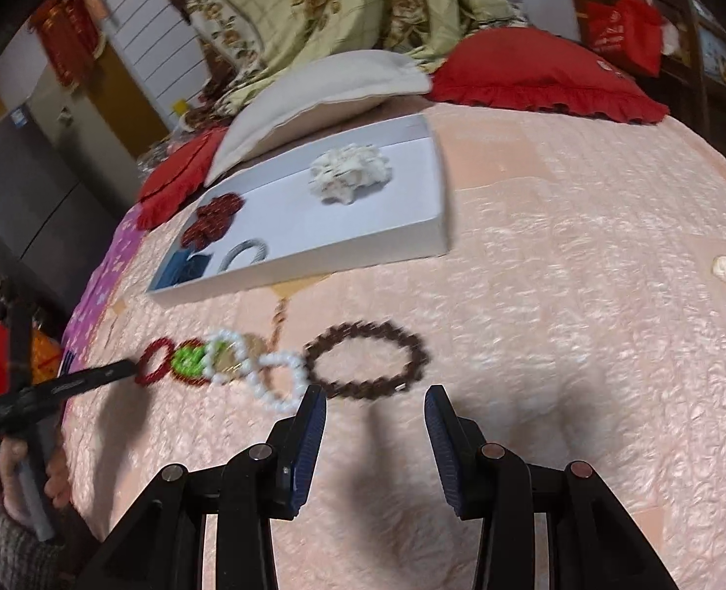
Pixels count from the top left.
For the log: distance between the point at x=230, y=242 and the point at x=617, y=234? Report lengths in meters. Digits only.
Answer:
0.38
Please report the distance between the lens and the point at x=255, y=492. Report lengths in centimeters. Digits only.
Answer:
6
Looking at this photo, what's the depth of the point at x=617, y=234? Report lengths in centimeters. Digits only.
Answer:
16
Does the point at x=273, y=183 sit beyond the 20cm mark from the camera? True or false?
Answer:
True.
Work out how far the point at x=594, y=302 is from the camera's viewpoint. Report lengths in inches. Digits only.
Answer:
6
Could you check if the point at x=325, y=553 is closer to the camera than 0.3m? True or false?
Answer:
True.
